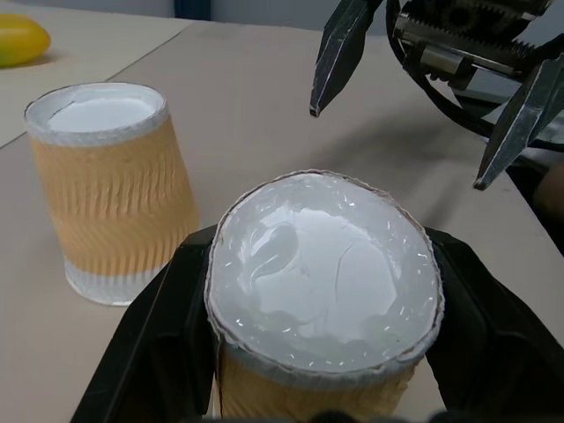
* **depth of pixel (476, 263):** 70 millimeters
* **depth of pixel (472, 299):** 63 millimeters
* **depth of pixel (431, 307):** 62 millimeters
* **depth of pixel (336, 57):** 129 millimeters
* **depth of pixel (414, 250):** 68 millimeters
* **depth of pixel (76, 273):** 163 millimeters
